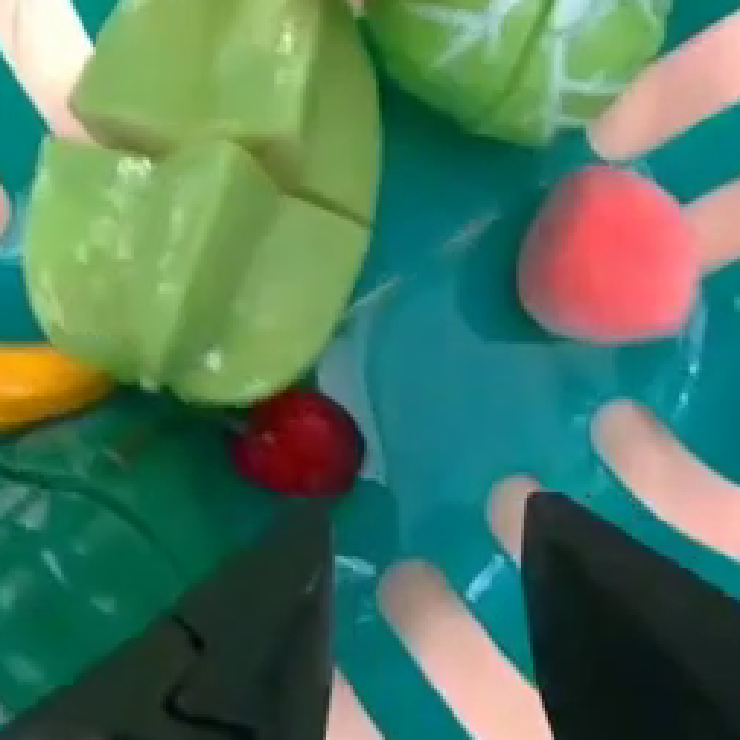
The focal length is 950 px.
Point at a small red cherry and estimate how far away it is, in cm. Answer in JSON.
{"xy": [298, 455], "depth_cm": 15.8}
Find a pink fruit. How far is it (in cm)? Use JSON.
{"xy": [607, 272], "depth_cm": 16.0}
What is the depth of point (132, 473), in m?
0.137
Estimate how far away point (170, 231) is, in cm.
13.1
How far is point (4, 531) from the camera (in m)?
0.129
